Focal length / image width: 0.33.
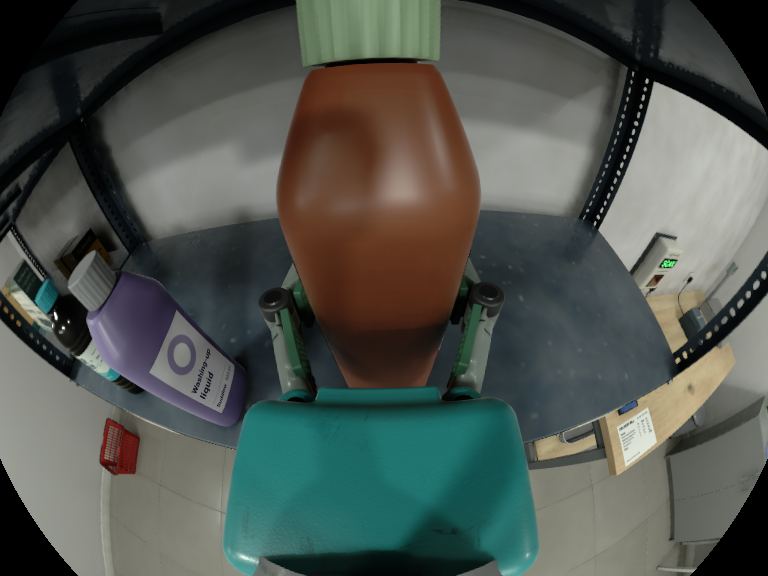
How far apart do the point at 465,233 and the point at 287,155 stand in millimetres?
50

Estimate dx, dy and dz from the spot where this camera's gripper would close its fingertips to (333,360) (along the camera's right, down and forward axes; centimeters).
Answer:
(-5.4, 9.2, 13.1)

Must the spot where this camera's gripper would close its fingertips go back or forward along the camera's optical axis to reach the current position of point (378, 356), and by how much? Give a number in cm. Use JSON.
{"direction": "back", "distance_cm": 3.0}

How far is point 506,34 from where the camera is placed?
0.217 m

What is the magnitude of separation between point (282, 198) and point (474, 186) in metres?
0.048

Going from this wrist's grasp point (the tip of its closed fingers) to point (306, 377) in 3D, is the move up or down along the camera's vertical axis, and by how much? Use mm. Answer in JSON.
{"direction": "down", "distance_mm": 43}

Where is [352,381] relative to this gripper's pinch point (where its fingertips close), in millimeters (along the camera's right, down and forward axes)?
(-17, 66, 3)

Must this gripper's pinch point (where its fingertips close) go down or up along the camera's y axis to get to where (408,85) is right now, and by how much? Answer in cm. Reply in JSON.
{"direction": "up", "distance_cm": 3.3}

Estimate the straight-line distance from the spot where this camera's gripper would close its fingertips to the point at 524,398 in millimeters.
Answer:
222

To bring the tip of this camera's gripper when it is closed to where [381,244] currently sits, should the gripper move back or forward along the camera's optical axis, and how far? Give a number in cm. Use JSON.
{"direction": "back", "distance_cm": 7.7}

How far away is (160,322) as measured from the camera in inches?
5.03

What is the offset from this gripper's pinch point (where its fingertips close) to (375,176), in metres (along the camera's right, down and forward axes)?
(0.000, -0.012, -0.085)

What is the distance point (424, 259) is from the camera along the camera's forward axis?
64mm

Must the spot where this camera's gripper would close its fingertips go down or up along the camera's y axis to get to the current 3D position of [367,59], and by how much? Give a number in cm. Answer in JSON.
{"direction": "up", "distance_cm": 4.6}

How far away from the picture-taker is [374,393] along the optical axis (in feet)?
0.200

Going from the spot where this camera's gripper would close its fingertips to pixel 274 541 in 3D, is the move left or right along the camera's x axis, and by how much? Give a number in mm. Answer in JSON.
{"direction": "left", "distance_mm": 20}

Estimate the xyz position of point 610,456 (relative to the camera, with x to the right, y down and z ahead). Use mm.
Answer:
(703, 523, 430)

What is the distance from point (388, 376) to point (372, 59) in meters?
0.131

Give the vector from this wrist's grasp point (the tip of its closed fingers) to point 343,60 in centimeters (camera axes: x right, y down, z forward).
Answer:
(-0.8, -4.3, -9.3)

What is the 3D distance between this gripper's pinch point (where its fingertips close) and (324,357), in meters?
0.173
